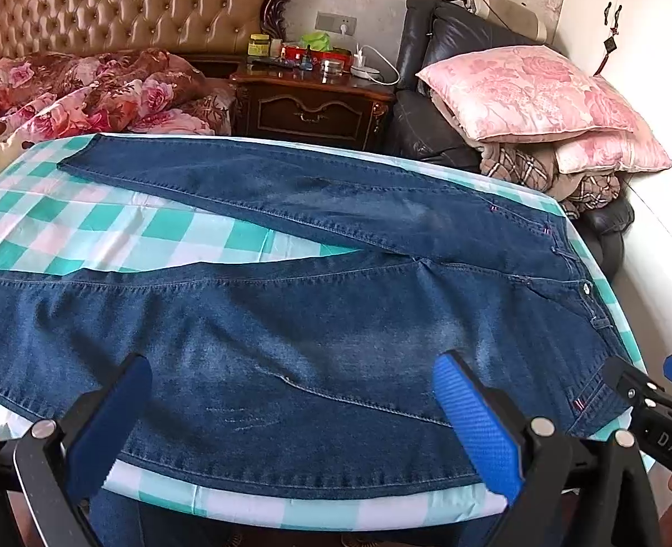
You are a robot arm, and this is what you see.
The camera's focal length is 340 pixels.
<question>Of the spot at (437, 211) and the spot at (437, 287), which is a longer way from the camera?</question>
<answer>The spot at (437, 211), by depth.</answer>
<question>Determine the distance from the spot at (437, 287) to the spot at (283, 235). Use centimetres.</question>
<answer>Around 20.0 cm.</answer>
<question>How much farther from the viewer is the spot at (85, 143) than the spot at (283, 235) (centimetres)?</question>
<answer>Around 12.5 cm deeper.</answer>
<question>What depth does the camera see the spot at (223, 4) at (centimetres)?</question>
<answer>I'd estimate 109.9 cm.</answer>
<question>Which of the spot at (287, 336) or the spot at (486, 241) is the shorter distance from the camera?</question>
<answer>That's the spot at (287, 336).</answer>
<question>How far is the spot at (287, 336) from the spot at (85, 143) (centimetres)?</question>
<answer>Somewhere around 63.7 cm.</answer>
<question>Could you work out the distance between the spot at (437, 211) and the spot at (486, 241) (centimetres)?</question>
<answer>About 8.9 cm, straight-line.</answer>
